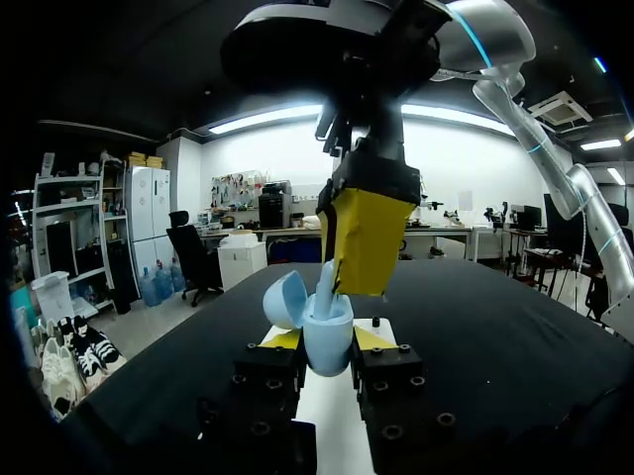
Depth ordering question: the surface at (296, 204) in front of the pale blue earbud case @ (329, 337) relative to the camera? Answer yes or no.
No.
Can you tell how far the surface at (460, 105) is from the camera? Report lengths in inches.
The camera is 82.9in from the surface at (460, 105).
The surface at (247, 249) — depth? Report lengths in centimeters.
Roughly 203.9cm from the viewpoint.
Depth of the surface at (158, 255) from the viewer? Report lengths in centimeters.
Somewhere near 238.0cm.
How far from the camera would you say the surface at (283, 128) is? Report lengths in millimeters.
It's 2968mm away.
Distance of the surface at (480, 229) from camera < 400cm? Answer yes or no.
Yes.
